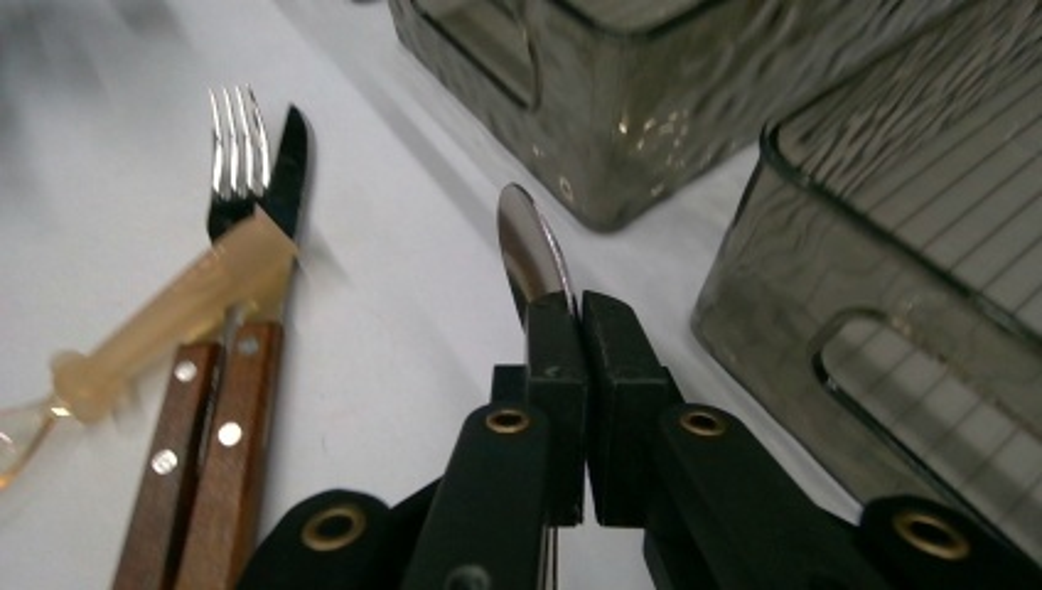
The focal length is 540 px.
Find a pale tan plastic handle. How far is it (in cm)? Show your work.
Pixel: (227, 276)
Endpoints: (62, 400), (280, 231)
Size in pixels = √((280 − 62)² + (400 − 231)²) = 276 px
Actual size ≈ 7.8 cm
Depth = focal length × actual size / size in pixels = 540 × 7.8 / 276 = 15.3 cm
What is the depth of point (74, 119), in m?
0.23
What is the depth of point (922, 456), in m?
0.14
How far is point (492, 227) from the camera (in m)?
0.19
